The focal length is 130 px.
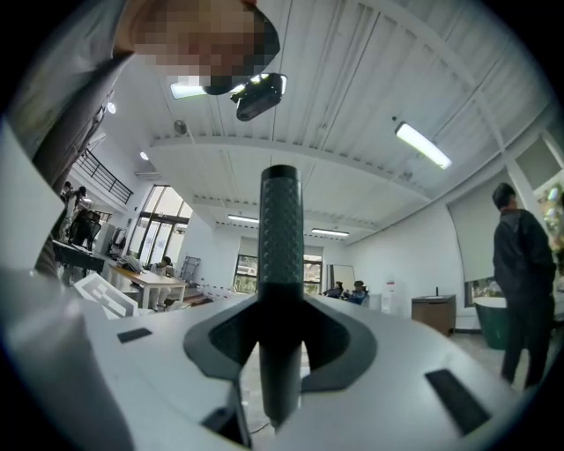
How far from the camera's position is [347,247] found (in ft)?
17.272

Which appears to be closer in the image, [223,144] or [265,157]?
[223,144]

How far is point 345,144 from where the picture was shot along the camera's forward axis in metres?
1.594

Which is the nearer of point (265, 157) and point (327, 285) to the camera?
point (265, 157)

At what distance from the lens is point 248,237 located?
5250mm

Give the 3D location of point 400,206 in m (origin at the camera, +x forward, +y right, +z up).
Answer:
(2.664, 2.919, 0.518)

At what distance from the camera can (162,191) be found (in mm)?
5569

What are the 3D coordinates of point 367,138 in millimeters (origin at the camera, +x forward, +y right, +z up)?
(1436, 1139, 1204)

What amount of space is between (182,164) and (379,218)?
196.54 inches

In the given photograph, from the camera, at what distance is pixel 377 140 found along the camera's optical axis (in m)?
1.412

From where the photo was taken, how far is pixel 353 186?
2378 millimetres

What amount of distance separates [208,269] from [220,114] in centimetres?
474.2

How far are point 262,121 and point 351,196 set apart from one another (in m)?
2.265

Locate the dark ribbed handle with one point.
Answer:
(280, 263)

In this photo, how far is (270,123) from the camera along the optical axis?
1468 millimetres

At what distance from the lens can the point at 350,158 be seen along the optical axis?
179.0 centimetres

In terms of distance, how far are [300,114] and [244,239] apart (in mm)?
4703

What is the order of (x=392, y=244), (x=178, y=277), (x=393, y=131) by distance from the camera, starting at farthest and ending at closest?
(x=178, y=277), (x=392, y=244), (x=393, y=131)
